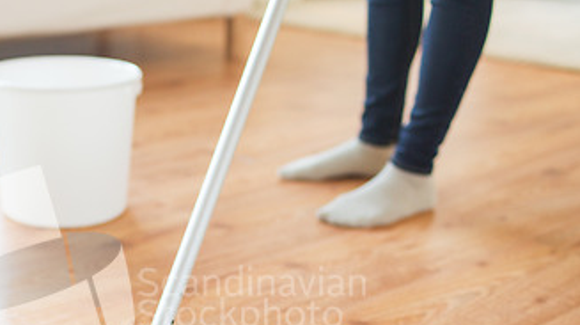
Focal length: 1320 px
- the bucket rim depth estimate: 2.07 m
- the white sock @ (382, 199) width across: 0.08 m
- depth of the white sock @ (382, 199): 2.21 m
